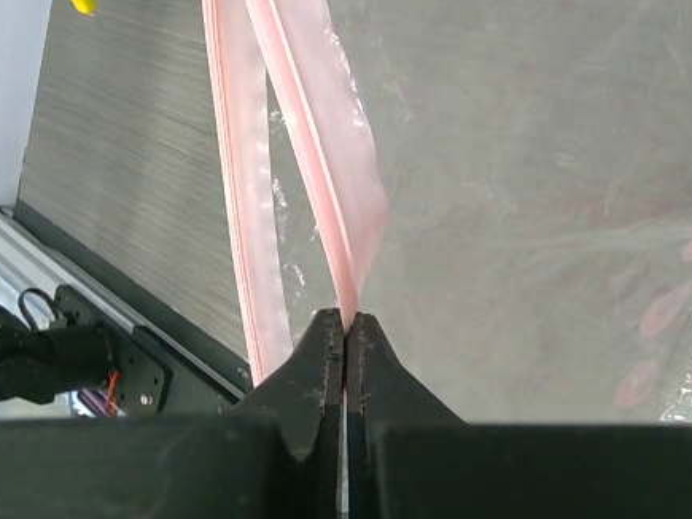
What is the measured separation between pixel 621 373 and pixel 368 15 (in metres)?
0.28

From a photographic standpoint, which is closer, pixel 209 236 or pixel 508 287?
pixel 508 287

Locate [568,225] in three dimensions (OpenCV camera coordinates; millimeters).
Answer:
(126, -19, 349)

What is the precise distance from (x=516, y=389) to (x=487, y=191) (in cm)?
12.0

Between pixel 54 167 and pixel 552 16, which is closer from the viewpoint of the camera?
pixel 552 16

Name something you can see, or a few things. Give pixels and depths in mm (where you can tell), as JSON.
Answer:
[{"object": "pink zipper strip", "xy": [325, 190], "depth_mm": 99}, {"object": "clear plastic bag", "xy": [565, 190]}]

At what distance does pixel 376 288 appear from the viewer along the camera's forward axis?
43.1cm

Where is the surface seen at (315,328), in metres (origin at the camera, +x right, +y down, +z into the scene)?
(-0.006, 0.014, 0.128)

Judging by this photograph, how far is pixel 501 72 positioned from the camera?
370mm

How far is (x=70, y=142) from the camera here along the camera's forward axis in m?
0.66

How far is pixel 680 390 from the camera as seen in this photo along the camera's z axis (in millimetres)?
317

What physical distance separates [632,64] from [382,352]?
11.24 inches

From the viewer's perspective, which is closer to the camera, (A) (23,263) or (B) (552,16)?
(B) (552,16)

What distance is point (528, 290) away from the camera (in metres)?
0.36

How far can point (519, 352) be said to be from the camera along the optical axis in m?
0.37

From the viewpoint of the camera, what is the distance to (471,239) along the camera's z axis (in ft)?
1.27

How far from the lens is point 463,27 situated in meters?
0.38

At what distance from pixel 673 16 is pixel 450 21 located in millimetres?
130
